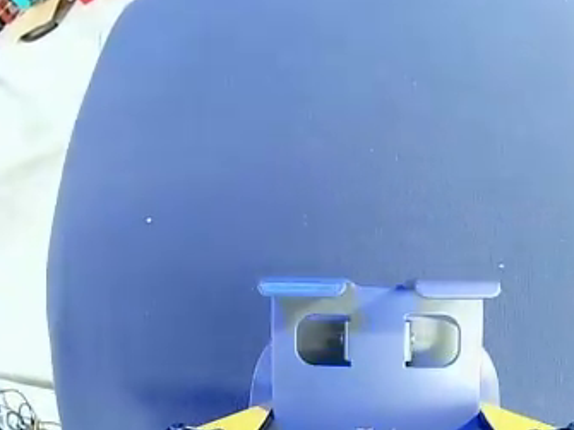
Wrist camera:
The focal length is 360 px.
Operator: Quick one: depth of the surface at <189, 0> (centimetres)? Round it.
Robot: Around 28 centimeters
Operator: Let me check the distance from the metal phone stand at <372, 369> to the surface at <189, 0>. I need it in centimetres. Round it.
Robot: Around 32 centimeters
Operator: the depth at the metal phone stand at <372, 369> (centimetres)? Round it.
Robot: Around 9 centimeters
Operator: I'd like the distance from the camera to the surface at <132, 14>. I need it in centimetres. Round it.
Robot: Around 29 centimeters
